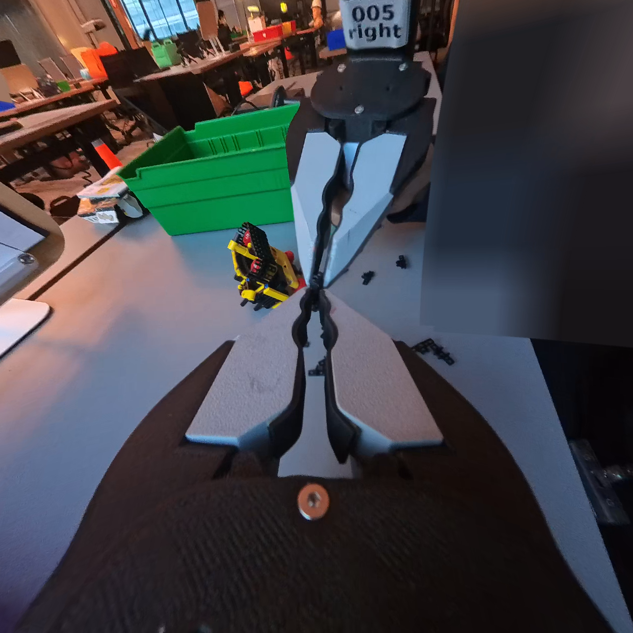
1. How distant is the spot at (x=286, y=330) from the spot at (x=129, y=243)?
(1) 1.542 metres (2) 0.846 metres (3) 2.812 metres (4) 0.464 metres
4
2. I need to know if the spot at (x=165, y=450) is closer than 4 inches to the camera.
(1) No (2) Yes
2
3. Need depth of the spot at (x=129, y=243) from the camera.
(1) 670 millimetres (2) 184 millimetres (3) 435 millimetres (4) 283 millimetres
3
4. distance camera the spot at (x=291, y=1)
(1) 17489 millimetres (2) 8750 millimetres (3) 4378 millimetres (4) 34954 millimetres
3
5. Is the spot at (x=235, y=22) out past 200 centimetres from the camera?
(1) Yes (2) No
1
